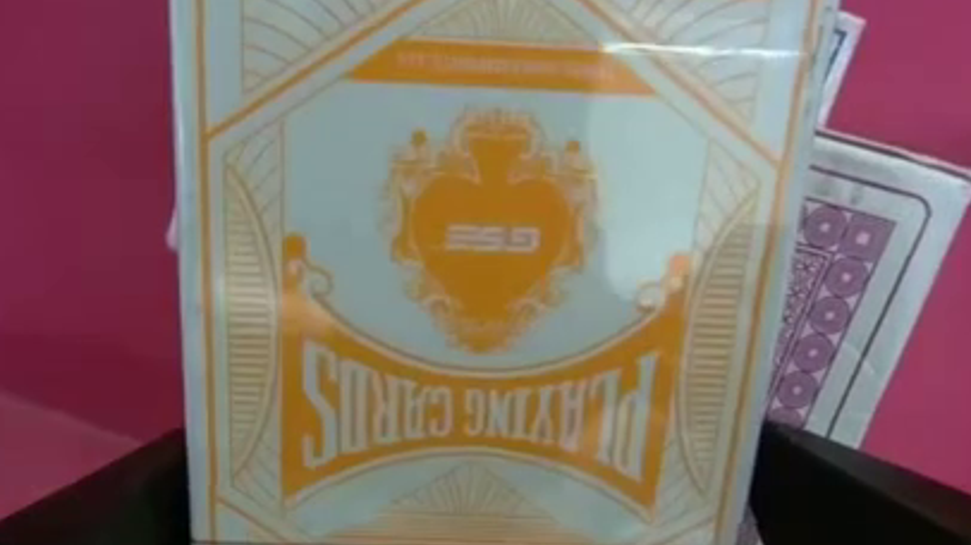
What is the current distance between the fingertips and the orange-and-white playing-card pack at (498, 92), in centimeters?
5.3

